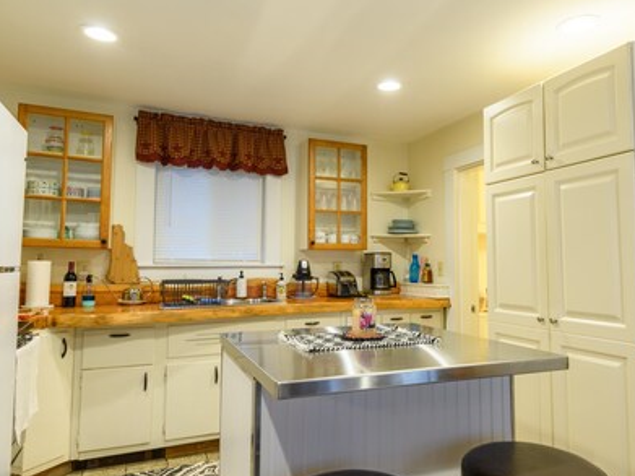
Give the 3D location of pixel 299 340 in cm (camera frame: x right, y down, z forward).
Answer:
(-6, 36, 164)

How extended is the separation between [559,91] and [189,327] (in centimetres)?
251

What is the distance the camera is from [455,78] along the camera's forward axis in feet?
9.41

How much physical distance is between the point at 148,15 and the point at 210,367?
2040 mm

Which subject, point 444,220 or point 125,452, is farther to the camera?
point 444,220

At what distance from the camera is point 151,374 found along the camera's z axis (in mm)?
2937

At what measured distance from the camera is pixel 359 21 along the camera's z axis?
7.41 ft

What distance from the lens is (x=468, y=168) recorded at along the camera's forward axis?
3.59m

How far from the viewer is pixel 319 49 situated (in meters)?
2.57

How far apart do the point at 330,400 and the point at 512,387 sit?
2.16 feet

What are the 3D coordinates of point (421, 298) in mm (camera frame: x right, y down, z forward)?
(890, 510, 3843)

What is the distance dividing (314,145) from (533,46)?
192 centimetres

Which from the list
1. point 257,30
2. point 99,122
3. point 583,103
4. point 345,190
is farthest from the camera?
point 345,190

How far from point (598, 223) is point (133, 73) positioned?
108 inches

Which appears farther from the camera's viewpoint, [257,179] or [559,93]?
[257,179]

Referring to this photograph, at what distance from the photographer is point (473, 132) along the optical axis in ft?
11.4

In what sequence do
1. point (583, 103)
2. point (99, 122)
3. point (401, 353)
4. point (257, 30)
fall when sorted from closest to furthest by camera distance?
point (401, 353), point (583, 103), point (257, 30), point (99, 122)

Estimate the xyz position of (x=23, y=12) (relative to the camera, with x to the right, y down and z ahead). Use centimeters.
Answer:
(-136, -105, 232)

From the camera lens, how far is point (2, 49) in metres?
2.73

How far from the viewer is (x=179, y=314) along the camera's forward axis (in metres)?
2.94

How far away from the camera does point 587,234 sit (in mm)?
1971

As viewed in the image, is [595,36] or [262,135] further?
[262,135]

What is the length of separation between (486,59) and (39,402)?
10.2ft
